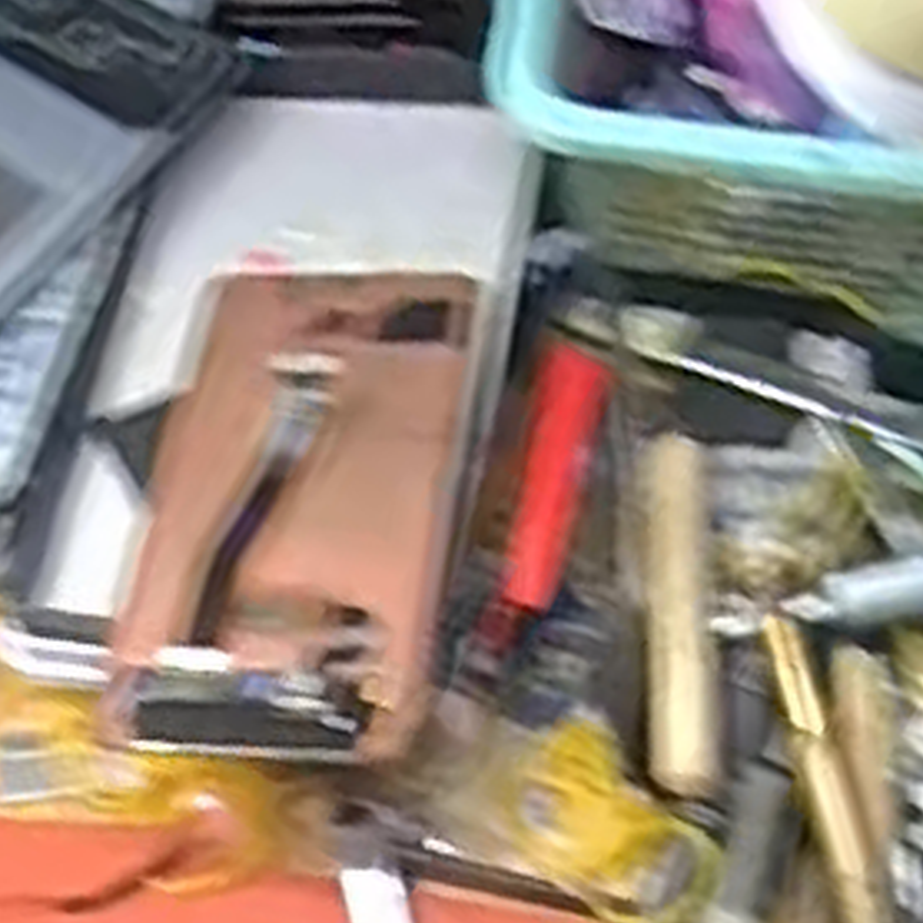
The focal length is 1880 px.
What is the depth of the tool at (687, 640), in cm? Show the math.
Opposite edges: (676, 431), (687, 803)
Physical size across the view ≈ 8.3 cm
Size in pixels = √((687 - 676)² + (803 - 431)²) = 372 px
Depth = focal length · physical size / size in pixels = 1880 · 8.3 / 372 = 41.9 cm
